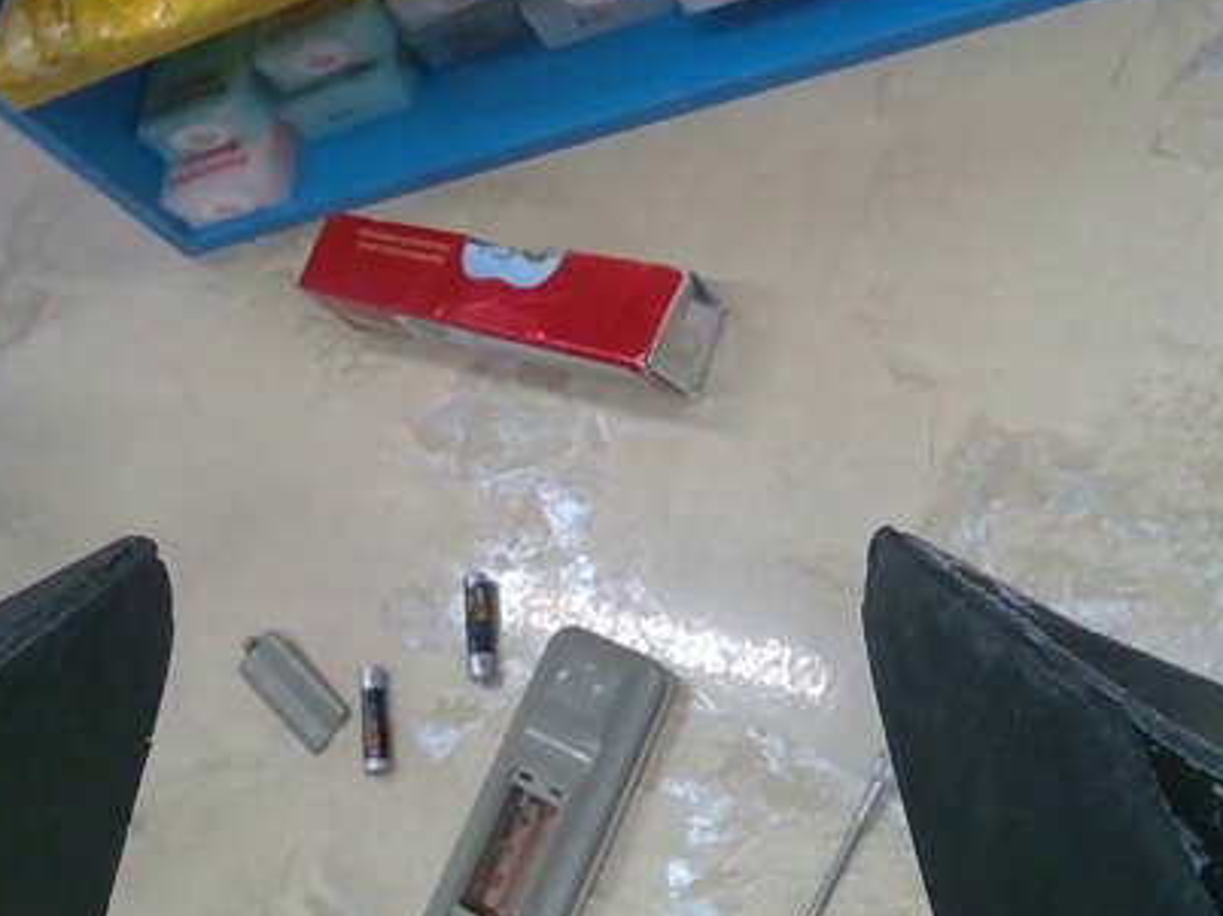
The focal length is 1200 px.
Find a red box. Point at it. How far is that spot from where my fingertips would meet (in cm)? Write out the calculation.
Where the fingertips would meet: pixel (511, 555), depth ≈ 14.9 cm
Red box: pixel (637, 318), depth ≈ 44.4 cm
Ahead = object depth - fingertip depth = 44.4 - 14.9 = 29.5 cm
Right of the fingertips ≈ 4.4 cm
Down from the fingertips ≈ -5.2 cm
Total distance = √(ahead² + right² + down²) = √(29.5² + 4.4² + (-5.2)²) = 30.3 cm
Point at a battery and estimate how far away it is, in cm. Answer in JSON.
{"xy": [372, 683], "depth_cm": 48.4}
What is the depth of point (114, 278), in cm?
68.6
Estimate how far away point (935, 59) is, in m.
0.482
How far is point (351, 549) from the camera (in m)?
0.522
